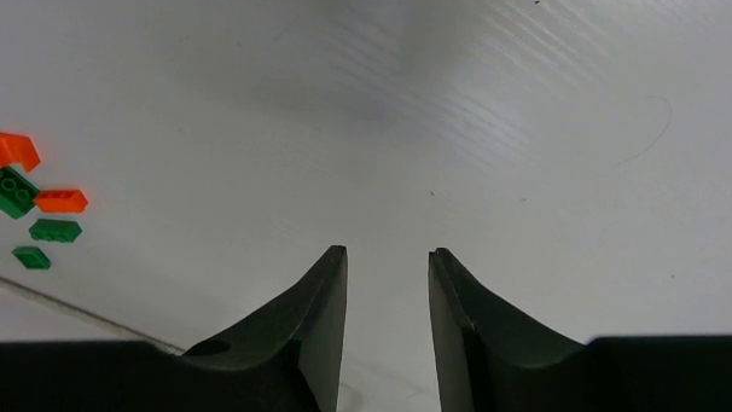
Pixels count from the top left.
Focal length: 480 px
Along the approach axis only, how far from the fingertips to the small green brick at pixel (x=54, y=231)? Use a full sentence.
The remaining forward travel before the fingers are even with the small green brick at pixel (x=54, y=231) is 7.3 cm.
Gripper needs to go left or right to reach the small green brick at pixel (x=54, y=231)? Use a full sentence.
To grasp the small green brick at pixel (x=54, y=231), the jaws have to slide left.
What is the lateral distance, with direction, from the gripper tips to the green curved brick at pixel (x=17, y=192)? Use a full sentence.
I need to move sideways to line up with the green curved brick at pixel (x=17, y=192), and the move is 19.4 cm to the left.
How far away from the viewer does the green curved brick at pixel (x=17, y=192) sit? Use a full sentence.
The green curved brick at pixel (x=17, y=192) sits 24.5 cm from the camera.
